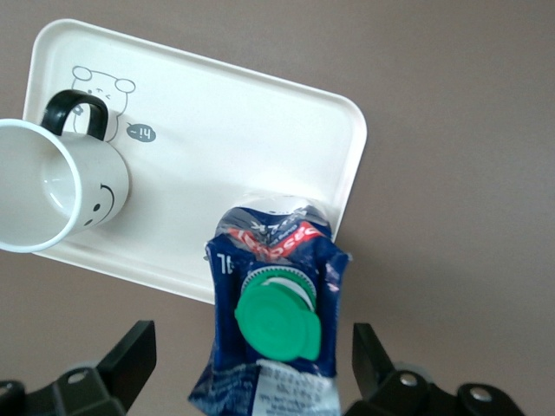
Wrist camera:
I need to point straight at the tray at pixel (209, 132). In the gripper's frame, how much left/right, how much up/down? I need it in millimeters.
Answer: 53 mm to the left; 114 mm up
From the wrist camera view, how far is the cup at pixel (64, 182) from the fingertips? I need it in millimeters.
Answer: Around 241 mm
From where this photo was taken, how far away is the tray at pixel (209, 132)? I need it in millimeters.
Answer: Around 312 mm
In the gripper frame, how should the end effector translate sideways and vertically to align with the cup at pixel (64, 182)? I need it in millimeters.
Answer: 180 mm to the left; 68 mm up
